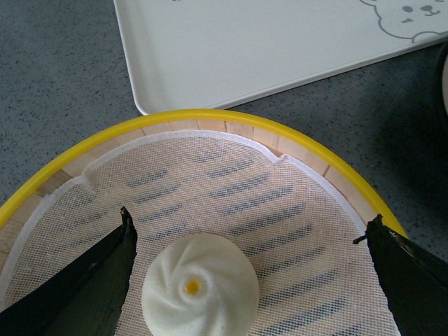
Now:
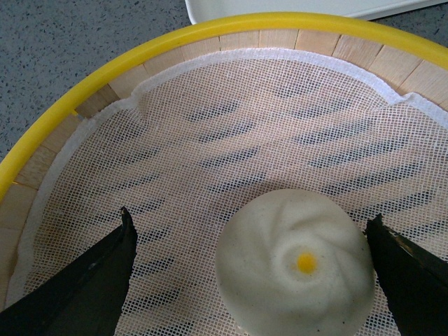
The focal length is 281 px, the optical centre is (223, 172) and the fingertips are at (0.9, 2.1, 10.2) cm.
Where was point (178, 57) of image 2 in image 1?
[114, 144]
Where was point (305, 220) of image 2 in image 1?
[197, 256]
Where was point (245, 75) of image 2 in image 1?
[170, 149]
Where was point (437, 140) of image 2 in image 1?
[310, 186]
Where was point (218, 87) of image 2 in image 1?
[151, 159]
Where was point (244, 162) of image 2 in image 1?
[172, 215]
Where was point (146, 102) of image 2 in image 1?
[96, 176]
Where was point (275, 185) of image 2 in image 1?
[195, 231]
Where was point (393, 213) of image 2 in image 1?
[283, 244]
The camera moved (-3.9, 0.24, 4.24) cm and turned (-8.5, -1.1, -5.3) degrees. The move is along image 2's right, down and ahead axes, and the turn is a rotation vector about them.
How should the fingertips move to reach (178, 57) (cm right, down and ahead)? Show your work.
Match in image 1: (114, 144)
Lens distortion: small
With the camera's turn undone = (114, 144) rotated by (8.5, 1.1, 5.3) degrees = (122, 91)
Disparity in x = 122 - 178 = -56 px
Pixels from centre = 122 - 223 = -101 px
Depth = (focal length * move right - pixels from centre * move ahead) / disparity = (281 * (-3.9) - (-101) * 4.24) / (-56) = (-1095.9 - (-428.24)) / (-56) = -667.66 / (-56) = 11.9 cm
Right of the camera = (x - centre x) * depth / focal length = (178 - 223) * 11.9 / 281 = -1.9 cm
Down from the camera = (y - centre y) * depth / focal length = (57 - 172) * 11.9 / 281 = -4.9 cm
From the fingertips = (right, down, depth) - fingertips = (-1.9, -4.9, 11.9) - (0.9, 2.1, 10.2) = (-2.8, -7.0, 1.7) cm
Between the fingers? no
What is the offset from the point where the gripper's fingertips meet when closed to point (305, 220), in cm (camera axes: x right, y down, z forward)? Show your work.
Match in image 1: (197, 256)
Lens distortion: small
With the camera's turn undone = (197, 256) rotated by (8.5, 1.1, 5.3) degrees = (198, 210)
Disparity in x = 198 - 305 = -107 px
Pixels from centre = 198 - 223 = -25 px
Depth = (focal length * move right - pixels from centre * move ahead) / disparity = (281 * (-3.9) - (-25) * 4.24) / (-107) = (-1095.9 - (-106)) / (-107) = -989.9 / (-107) = 9.3 cm
Right of the camera = (x - centre x) * depth / focal length = (305 - 223) * 9.3 / 281 = 2.7 cm
Down from the camera = (y - centre y) * depth / focal length = (220 - 172) * 9.3 / 281 = 1.6 cm
From the fingertips = (right, down, depth) - fingertips = (2.7, 1.6, 9.3) - (0.9, 2.1, 10.2) = (1.8, -0.5, -0.9) cm
Between the fingers? yes
